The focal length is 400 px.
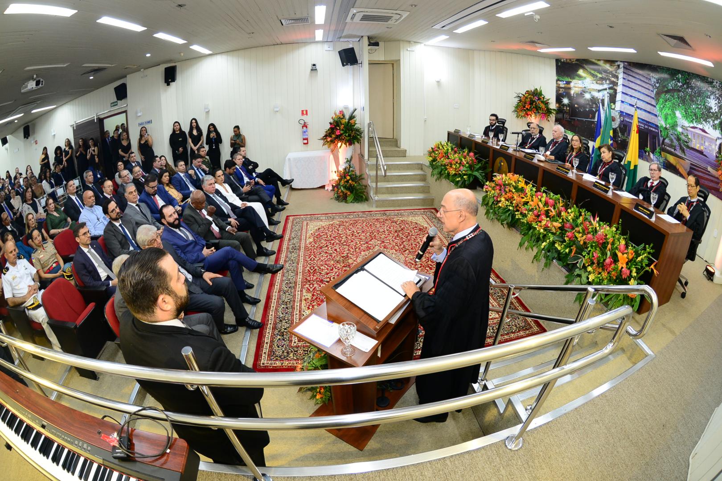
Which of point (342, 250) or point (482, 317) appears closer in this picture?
point (482, 317)

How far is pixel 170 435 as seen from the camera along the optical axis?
1249 mm

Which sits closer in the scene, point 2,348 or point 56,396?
point 2,348

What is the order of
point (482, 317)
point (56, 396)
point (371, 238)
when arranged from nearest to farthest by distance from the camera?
1. point (482, 317)
2. point (56, 396)
3. point (371, 238)

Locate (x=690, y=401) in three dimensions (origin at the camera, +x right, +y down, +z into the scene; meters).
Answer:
(1.69, 0.83, 2.05)

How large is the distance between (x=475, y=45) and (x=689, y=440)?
31.9 ft

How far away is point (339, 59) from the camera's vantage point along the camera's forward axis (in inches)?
404

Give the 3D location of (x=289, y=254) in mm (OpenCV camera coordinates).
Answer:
(-1083, 213, 6039)

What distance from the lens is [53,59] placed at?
6098 mm

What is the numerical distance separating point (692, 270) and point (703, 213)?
0.67 m

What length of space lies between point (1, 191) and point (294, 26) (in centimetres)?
718

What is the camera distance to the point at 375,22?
23.9ft

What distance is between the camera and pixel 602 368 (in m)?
2.47

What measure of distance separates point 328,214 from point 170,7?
422 centimetres

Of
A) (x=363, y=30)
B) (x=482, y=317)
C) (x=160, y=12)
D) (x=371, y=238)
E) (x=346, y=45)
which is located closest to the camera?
(x=482, y=317)

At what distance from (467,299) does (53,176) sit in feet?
40.5

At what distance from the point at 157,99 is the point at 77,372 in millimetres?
8883

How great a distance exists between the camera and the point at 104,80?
1029 centimetres

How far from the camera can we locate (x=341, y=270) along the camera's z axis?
17.9ft

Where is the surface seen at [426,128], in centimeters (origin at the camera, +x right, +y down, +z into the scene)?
(171, -293, 1044)

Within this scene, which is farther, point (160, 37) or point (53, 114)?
point (53, 114)

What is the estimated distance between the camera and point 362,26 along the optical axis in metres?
7.80

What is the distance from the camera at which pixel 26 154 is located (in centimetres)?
1394
